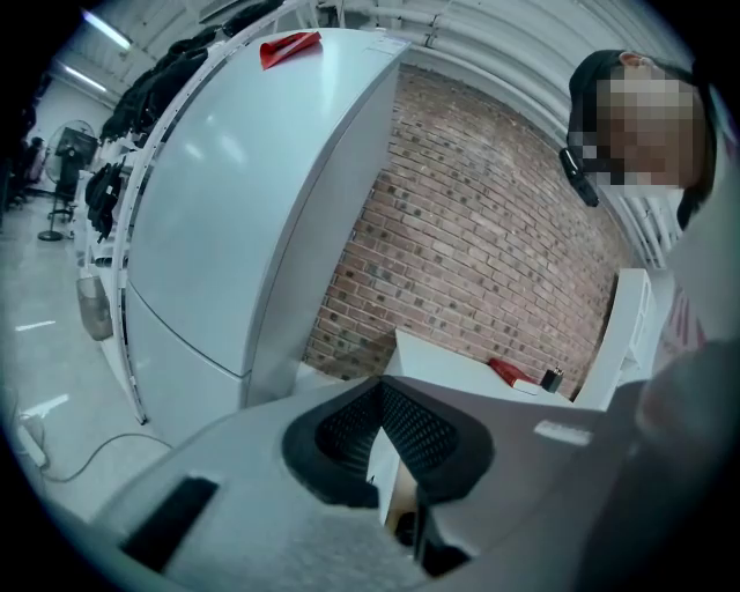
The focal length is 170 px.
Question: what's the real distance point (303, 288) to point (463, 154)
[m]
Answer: 1.080 m.

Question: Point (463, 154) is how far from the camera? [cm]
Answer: 78.0 cm.

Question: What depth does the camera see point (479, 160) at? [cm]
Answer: 77.9 cm.

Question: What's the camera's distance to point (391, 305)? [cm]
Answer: 85.3 cm.

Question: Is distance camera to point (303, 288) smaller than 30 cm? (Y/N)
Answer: N.

